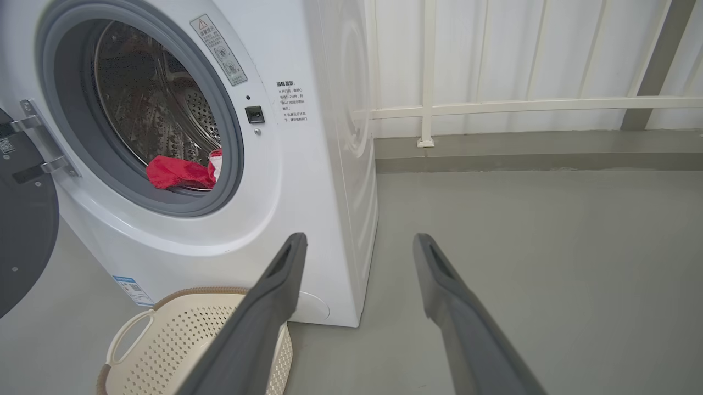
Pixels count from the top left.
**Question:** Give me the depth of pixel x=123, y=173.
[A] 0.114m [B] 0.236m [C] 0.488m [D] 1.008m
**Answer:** C

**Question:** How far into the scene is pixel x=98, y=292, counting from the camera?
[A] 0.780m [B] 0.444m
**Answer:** A

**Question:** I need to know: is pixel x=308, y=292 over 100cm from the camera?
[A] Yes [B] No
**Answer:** B

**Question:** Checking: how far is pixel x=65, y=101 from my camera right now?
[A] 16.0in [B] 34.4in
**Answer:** A

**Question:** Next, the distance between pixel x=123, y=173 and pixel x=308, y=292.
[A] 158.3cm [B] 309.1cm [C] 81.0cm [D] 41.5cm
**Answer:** D

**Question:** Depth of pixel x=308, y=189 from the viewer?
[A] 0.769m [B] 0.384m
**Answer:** B

